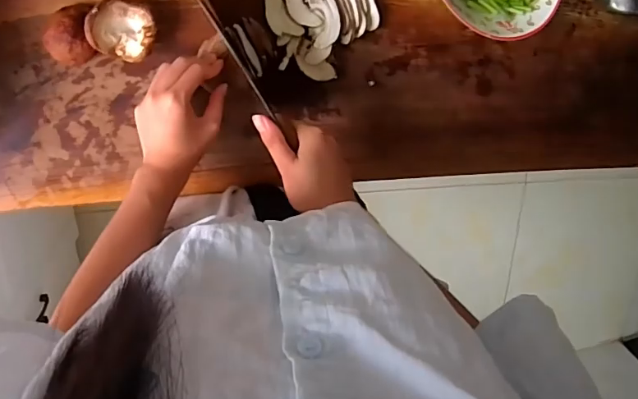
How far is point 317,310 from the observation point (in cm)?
24.0

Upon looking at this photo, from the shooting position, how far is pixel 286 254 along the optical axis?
28.9 centimetres

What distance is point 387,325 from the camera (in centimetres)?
22.3

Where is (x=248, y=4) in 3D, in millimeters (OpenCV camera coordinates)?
(-66, -197, 480)

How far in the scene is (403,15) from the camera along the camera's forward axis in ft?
1.683

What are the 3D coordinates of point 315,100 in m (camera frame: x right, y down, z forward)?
(-0.002, -0.104, 0.522)

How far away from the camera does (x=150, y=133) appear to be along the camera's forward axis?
44.3 cm

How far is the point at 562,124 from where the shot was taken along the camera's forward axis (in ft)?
2.016

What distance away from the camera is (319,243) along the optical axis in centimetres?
29.9

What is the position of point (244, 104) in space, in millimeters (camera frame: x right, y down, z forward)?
(-77, -100, 519)

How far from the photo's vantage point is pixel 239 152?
0.522 meters

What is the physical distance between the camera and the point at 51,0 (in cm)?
42.8
